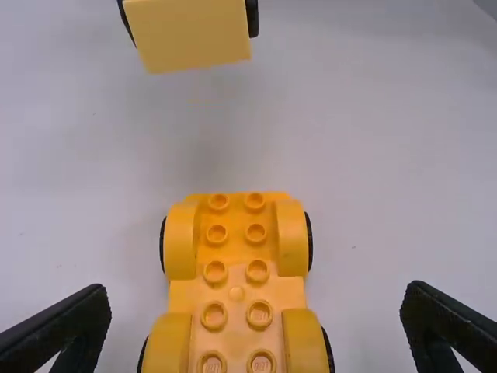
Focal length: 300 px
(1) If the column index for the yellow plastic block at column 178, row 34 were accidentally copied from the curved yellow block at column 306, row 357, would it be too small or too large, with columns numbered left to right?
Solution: too large
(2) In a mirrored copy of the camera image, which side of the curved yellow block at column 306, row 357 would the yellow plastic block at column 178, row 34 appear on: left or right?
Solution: right
